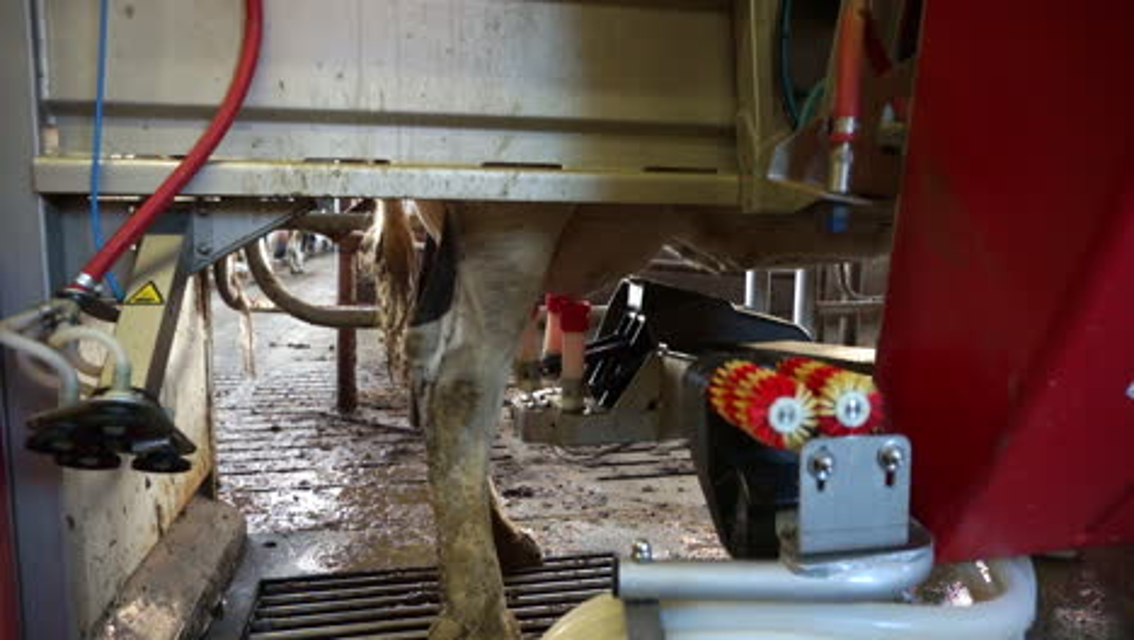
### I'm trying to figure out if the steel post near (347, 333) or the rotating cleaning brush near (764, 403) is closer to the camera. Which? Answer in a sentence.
Between the steel post near (347, 333) and the rotating cleaning brush near (764, 403), the one closer to the camera is the rotating cleaning brush.

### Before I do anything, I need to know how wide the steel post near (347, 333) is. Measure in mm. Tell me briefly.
The width of the steel post near (347, 333) is 69 mm.

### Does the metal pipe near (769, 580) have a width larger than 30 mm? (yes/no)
Yes

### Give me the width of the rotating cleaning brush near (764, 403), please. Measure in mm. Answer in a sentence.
The width of the rotating cleaning brush near (764, 403) is 83 mm.

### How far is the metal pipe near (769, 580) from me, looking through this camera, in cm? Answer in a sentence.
Along the camera's viewing axis, the metal pipe near (769, 580) is 143.2 cm out.

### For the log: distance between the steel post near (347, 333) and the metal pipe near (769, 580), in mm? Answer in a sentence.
The straight-line distance between the steel post near (347, 333) and the metal pipe near (769, 580) is 3193 mm.

